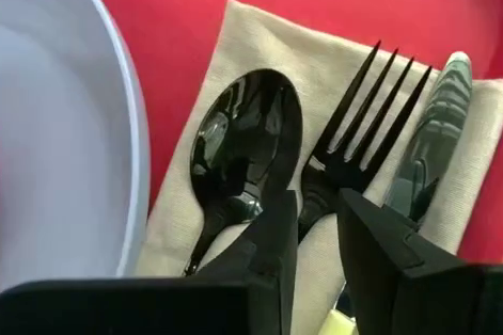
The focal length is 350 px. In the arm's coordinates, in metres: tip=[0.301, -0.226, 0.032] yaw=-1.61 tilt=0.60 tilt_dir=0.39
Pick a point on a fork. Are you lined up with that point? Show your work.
Fork: at (333, 173)
Going straight down, the gripper lands at: (328, 204)
Offset right in the image ≈ 0.003 m
Offset up in the image ≈ 0.012 m
Image right, in the arm's axes = (cos(yaw), sin(yaw)) = (cos(-1.61), sin(-1.61)) = (-0.039, -0.999)
Image up, in the arm's axes = (-sin(yaw), cos(yaw)) = (0.999, -0.039)
Move = offset right × image right + offset up × image up = 0.003 × (-0.039, -0.999) + 0.012 × (0.999, -0.039) = (0.012, -0.003) m
Target = tip + move = (0.301, -0.226) + (0.012, -0.003) = (0.313, -0.229) m
Length of the move = √(0.012² + (-0.003)²) = 0.012 m
Lined up (within 0.02 m)? 0.012 < 0.02, so yes
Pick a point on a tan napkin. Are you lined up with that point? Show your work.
Tan napkin: at (316, 58)
Going straight down, the gripper lands at: (328, 204)
Offset right in the image ≈ -0.002 m
Offset up in the image ≈ 0.060 m
Image right, in the arm's axes = (cos(yaw), sin(yaw)) = (cos(-1.61), sin(-1.61)) = (-0.039, -0.999)
Image up, in the arm's axes = (-sin(yaw), cos(yaw)) = (0.999, -0.039)
Move = offset right × image right + offset up × image up = -0.002 × (-0.039, -0.999) + 0.060 × (0.999, -0.039) = (0.060, 0.000) m
Target = tip + move = (0.301, -0.226) + (0.060, 0.000) = (0.361, -0.226) m
Length of the move = √(0.060² + 0.000²) = 0.060 m
Lined up (within 0.02 m)? 0.060 ≥ 0.02, so no
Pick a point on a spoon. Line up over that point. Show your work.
Spoon: at (248, 141)
Going straight down, the gripper lands at: (328, 204)
Offset right in the image ≈ -0.027 m
Offset up in the image ≈ 0.024 m
Image right, in the arm's axes = (cos(yaw), sin(yaw)) = (cos(-1.61), sin(-1.61)) = (-0.039, -0.999)
Image up, in the arm's axes = (-sin(yaw), cos(yaw)) = (0.999, -0.039)
Move = offset right × image right + offset up × image up = -0.027 × (-0.039, -0.999) + 0.024 × (0.999, -0.039) = (0.025, 0.026) m
Target = tip + move = (0.301, -0.226) + (0.025, 0.026) = (0.326, -0.200) m
Length of the move = √(0.025² + 0.026²) = 0.036 m
Lined up before moving (within 0.02 m)? 0.036 ≥ 0.02, so no
